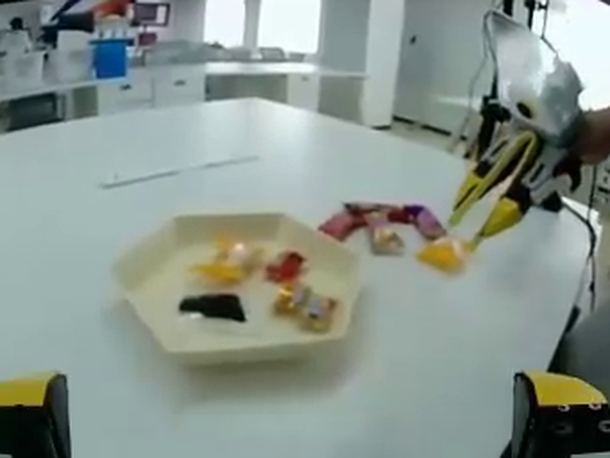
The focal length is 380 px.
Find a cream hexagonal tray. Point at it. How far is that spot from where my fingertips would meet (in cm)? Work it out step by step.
Where the fingertips would meet: at (279, 364), depth: about 12.4 cm
Cream hexagonal tray: at (154, 272), depth: about 33.5 cm
Forward = object depth - fingertip depth = 33.5 - 12.4 = 21.1 cm
Right of the fingertips: about -12.0 cm
Down from the fingertips: about 0.0 cm
Straight-line distance = sqrt(forward^2 + right^2 + down^2) = sqrt(21.1^2 + (-12.0)^2 + 0.0^2) = 24.3 cm
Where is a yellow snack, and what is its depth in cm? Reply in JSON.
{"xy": [444, 254], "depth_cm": 39.6}
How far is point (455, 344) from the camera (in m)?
0.288
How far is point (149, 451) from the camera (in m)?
0.183
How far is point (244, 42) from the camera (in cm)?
527.1
